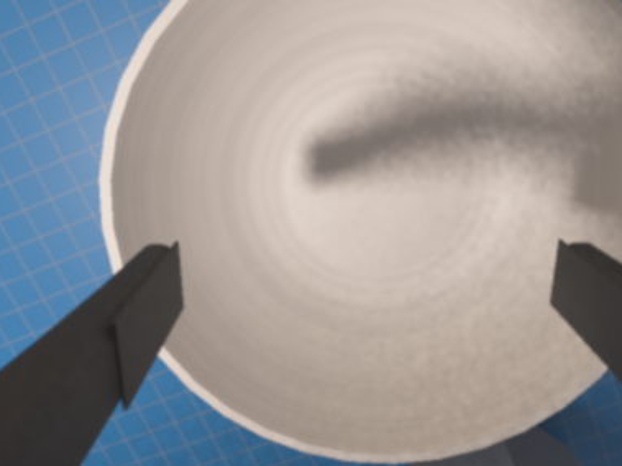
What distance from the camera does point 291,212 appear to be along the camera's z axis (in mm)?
168

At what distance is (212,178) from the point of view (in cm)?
15.5

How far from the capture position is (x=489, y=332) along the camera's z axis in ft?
0.530

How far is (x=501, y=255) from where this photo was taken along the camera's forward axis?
0.162 meters

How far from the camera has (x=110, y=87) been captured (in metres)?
0.161

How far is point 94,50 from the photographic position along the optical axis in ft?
0.515

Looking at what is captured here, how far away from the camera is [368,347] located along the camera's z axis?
0.563 feet

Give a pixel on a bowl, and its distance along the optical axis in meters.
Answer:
(391, 174), 0.161 meters

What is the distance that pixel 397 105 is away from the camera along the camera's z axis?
0.152 m
